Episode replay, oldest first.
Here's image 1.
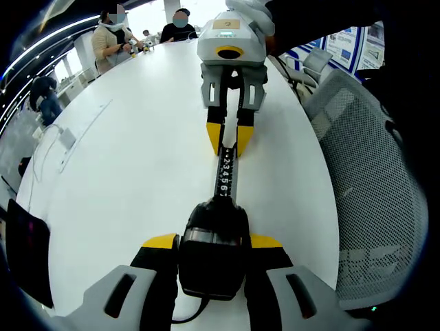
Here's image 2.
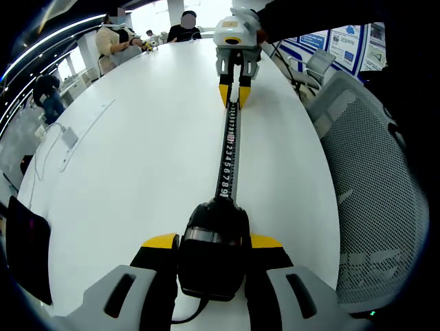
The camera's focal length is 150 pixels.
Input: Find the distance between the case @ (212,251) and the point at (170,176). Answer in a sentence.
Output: Going straight from the case @ (212,251) to the point at (170,176) covers 6.1 in.
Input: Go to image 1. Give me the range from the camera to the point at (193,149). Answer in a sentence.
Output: Looking through the camera, the point at (193,149) is about 9.1 in away.
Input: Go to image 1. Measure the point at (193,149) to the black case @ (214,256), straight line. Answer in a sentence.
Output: The estimated distance from the black case @ (214,256) to the point at (193,149) is 7.1 in.
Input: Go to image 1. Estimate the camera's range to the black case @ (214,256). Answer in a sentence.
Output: Measured from the camera, the black case @ (214,256) is 2.9 in away.
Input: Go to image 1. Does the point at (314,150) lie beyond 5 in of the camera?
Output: yes
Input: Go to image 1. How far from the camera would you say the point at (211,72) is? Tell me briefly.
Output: The point at (211,72) sits 6.5 in from the camera.
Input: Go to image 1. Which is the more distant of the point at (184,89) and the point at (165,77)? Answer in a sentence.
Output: Out of the point at (184,89) and the point at (165,77), the one further from the camera is the point at (165,77).
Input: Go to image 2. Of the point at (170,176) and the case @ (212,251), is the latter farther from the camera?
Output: no
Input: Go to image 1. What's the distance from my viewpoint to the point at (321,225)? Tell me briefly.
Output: The point at (321,225) sits 6.2 in from the camera.
